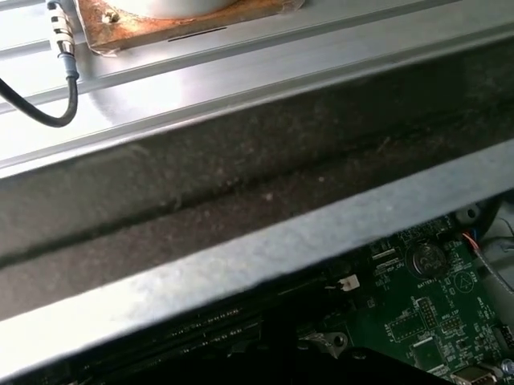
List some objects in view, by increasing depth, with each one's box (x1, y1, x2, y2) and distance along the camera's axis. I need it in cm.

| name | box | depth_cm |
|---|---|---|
| green circuit board | [322, 217, 504, 380] | 18.0 |
| rusty metal plate | [75, 0, 304, 55] | 21.8 |

